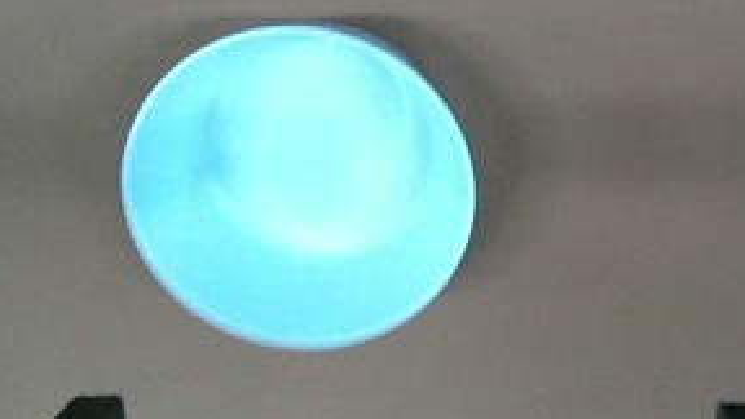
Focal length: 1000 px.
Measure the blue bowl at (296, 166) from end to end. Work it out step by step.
Real size ~ 11.9 cm
Endpoints: (122, 187), (474, 187)
Size in pixels = 474 - 122 = 352 px
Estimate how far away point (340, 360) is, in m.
0.41
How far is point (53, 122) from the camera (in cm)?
37.5
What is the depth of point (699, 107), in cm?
37.4
